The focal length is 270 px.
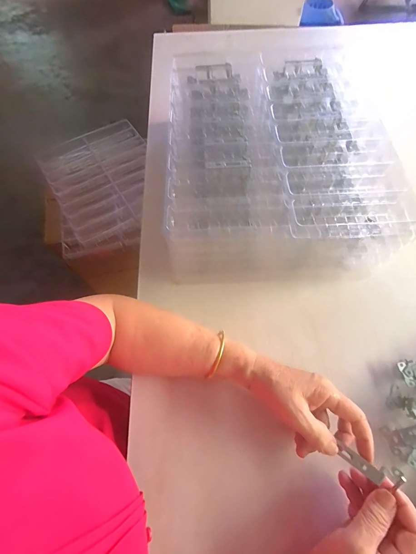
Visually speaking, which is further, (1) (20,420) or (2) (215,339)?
(2) (215,339)

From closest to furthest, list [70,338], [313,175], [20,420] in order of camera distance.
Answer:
[20,420] < [70,338] < [313,175]

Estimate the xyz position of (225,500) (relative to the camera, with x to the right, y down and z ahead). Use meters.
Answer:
(0.022, 0.275, 0.329)

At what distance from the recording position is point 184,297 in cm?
44.5

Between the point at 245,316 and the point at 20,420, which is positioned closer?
the point at 20,420

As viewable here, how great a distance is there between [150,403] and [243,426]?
0.132 meters

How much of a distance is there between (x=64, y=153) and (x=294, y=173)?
33.33 inches

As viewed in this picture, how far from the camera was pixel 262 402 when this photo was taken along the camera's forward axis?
0.372 meters

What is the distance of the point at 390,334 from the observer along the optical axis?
41.4cm

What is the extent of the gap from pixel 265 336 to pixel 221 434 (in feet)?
0.503

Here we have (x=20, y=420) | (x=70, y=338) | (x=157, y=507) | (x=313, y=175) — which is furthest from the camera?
(x=313, y=175)

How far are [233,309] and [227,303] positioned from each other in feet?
0.046

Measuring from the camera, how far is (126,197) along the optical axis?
0.838 meters

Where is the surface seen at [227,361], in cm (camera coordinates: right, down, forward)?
(2.5, 10.7, 33.9)

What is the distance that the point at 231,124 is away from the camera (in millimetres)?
466

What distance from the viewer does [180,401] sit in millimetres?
381

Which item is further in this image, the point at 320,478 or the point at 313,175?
the point at 313,175

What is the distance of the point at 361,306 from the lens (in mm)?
437

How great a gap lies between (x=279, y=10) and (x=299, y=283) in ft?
6.816

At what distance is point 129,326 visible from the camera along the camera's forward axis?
0.356m

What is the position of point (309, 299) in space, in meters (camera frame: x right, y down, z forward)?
(0.169, 0.038, 0.448)

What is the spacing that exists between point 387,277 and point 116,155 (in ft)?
2.886

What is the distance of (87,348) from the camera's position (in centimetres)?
29.9
